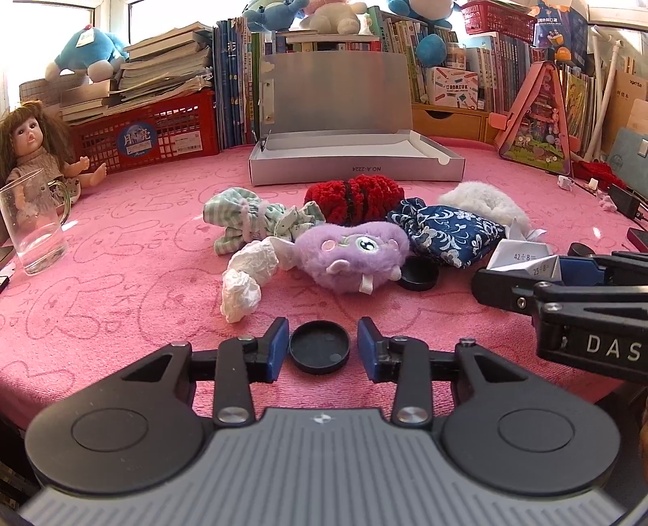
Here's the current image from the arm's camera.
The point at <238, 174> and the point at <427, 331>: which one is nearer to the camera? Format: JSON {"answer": "point at <427, 331>"}
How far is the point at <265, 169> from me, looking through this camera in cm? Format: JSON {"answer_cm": 36.6}
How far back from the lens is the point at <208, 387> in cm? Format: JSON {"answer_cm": 13.8}
